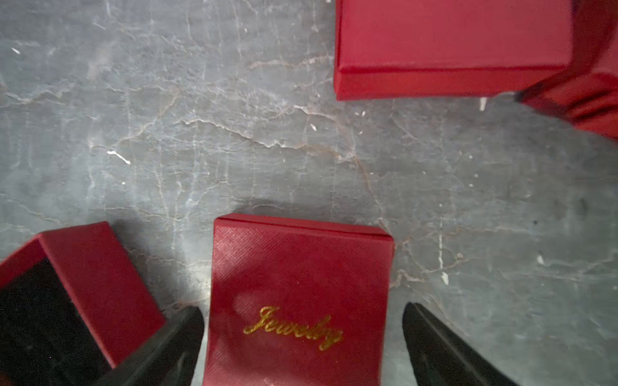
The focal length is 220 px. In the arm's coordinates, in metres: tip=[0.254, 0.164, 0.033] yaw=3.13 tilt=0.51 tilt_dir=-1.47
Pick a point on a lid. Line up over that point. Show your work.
Lid: pixel (301, 261)
Where the gripper would land: (304, 311)
Error right in the picture ≈ -0.001 m
Error up in the picture ≈ 0.022 m
Picture right, in the arm's axes = (cos(yaw), sin(yaw)) = (cos(3.13), sin(3.13)) = (-1.000, 0.012)
Picture up, in the arm's axes = (-sin(yaw), cos(yaw)) = (-0.012, -1.000)
Move = error right × picture right + error up × picture up = -0.001 × (-1.000, 0.012) + 0.022 × (-0.012, -1.000) = (0.001, -0.022) m
Goal = tip + move = (0.254, 0.164) + (0.001, -0.022) = (0.255, 0.142) m
Length of the move = √(0.001² + (-0.022)²) = 0.022 m
Lined up before moving (within 0.02 m)? 0.022 ≥ 0.02, so no
